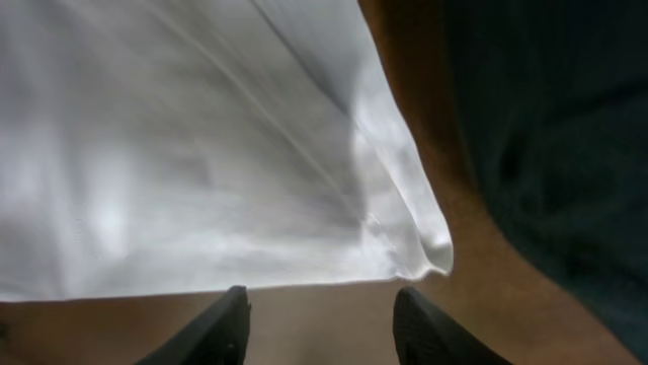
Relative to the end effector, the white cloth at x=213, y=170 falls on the left.
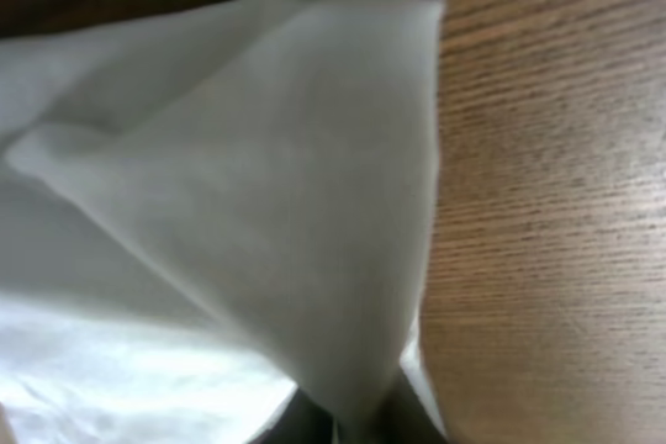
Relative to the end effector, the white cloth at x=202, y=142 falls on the left.
